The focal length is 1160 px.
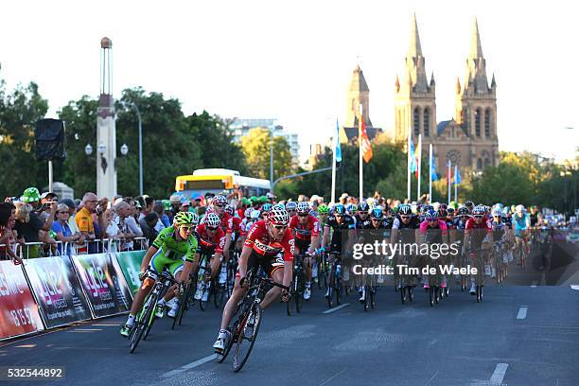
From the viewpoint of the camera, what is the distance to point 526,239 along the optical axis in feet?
121

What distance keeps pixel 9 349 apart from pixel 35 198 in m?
4.09

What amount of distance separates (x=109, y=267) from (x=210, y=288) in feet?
9.12

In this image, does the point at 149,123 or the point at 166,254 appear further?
the point at 149,123

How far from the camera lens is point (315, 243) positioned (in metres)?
19.8

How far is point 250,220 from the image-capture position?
2427cm

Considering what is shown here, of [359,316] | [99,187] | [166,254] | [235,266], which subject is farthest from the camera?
[99,187]

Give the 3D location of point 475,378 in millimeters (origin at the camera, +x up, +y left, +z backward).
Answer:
(-1874, -1874, -11688)

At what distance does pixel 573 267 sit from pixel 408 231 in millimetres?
14198

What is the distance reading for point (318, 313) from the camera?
19.5 meters

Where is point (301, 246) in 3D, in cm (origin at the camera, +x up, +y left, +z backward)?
(-98, -22, -2130)

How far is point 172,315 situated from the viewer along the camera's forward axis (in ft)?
54.0

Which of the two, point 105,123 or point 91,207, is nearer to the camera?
point 91,207

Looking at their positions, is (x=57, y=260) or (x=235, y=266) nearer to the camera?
(x=57, y=260)

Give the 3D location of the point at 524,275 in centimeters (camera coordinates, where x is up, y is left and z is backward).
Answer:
(-225, -639, -3150)

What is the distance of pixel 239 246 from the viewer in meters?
23.1

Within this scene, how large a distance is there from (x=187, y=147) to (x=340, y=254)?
5859 centimetres

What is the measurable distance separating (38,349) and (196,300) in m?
6.25

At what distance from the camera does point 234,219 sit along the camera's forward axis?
72.4 feet

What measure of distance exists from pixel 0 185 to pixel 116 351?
64260 millimetres

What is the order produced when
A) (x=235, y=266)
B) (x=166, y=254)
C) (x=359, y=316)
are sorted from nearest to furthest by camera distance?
(x=166, y=254)
(x=359, y=316)
(x=235, y=266)

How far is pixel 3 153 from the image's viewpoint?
250ft

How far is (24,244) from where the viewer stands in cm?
1662
